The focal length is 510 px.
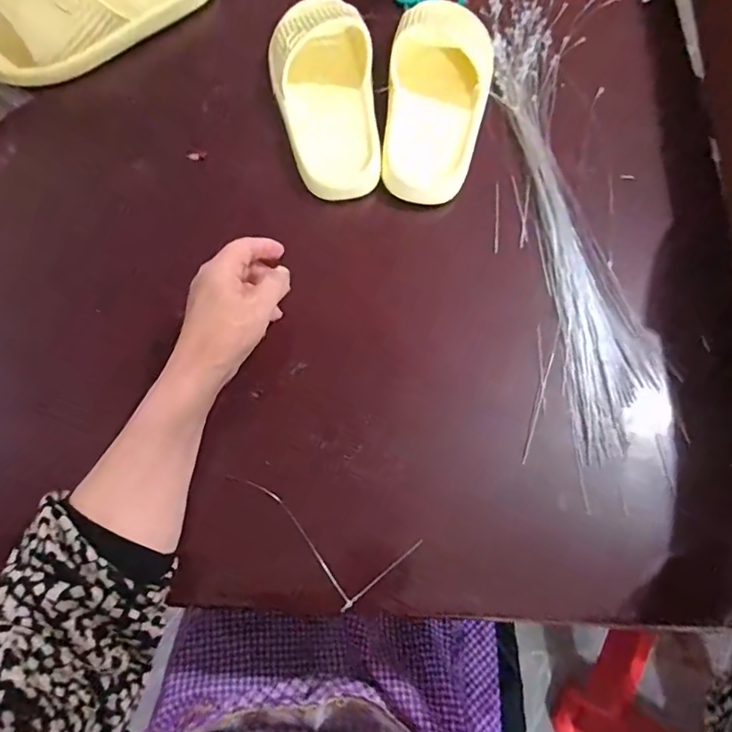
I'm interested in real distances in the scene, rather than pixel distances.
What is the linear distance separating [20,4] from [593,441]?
70.6 cm

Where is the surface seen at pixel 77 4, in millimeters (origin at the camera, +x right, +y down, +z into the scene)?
(-286, -360, 512)

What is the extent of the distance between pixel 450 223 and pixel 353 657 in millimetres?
474

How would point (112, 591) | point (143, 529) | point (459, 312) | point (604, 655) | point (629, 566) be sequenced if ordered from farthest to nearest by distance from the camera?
point (604, 655) > point (459, 312) > point (629, 566) > point (143, 529) > point (112, 591)

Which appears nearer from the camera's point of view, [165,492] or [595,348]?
[165,492]

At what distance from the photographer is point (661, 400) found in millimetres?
422

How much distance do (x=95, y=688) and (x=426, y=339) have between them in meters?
0.344

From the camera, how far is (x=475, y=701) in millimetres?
536

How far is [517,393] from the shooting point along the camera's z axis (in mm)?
431

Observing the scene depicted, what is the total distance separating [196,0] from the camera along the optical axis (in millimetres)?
584

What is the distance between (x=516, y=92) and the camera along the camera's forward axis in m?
0.543

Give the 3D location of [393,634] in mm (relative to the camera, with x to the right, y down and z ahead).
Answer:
(31, 302, 567)

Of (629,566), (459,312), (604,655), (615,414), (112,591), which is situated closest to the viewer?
(112,591)

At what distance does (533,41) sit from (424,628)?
679mm

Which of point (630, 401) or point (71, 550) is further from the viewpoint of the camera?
point (630, 401)

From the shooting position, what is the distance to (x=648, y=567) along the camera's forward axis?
1.245ft

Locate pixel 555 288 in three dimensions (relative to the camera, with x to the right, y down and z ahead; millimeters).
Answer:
(172, -70, 458)

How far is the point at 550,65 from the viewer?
1.843 feet

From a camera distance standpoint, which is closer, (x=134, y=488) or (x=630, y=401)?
(x=134, y=488)

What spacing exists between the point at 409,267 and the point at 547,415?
181mm

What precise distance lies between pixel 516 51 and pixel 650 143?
0.179 m

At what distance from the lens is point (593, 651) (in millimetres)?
992

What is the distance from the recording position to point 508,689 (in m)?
0.585
